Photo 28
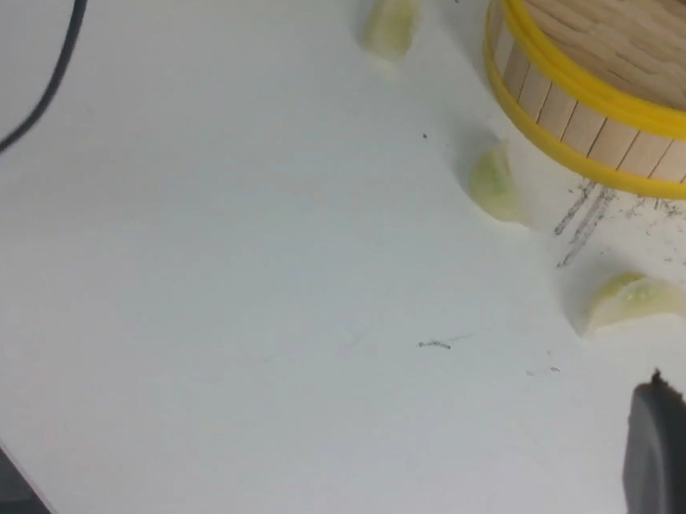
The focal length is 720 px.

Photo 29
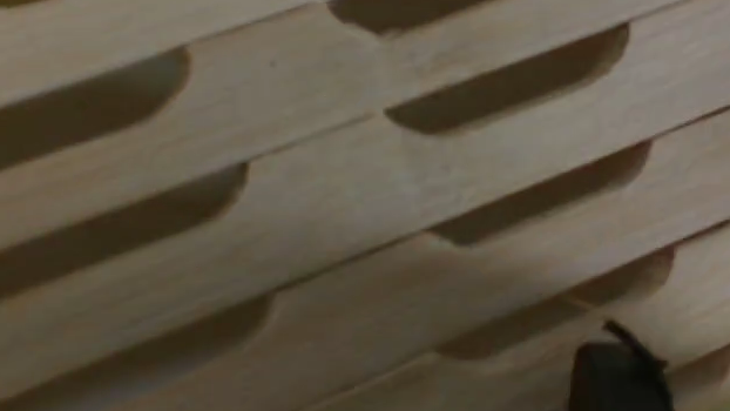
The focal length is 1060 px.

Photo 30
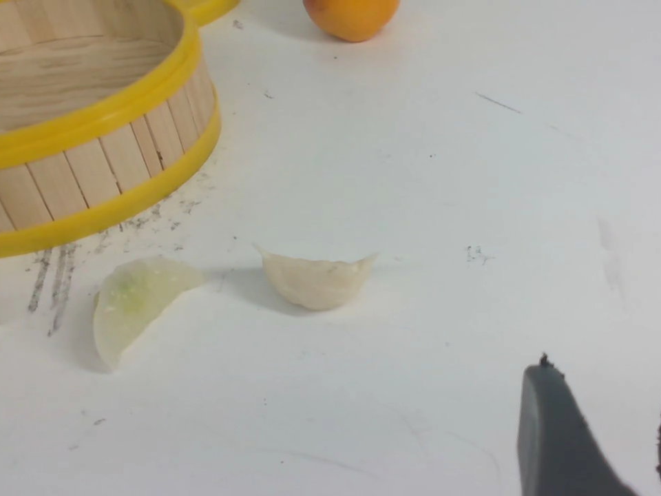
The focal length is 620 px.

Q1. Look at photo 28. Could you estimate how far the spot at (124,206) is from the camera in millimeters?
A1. about 420mm

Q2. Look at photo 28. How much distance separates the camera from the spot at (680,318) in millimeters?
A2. about 384mm

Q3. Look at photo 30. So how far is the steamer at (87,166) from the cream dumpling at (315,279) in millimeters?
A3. about 142mm

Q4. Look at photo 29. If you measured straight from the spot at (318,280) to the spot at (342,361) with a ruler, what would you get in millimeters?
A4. about 9mm

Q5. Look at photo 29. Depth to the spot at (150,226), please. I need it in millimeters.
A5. about 109mm

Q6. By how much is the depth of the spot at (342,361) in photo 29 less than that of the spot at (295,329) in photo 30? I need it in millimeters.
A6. 173mm

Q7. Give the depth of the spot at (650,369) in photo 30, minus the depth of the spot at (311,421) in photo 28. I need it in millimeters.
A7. -106mm

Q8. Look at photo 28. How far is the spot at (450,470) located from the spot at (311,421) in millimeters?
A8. about 71mm

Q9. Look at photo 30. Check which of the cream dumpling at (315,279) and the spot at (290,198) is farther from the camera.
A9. the spot at (290,198)

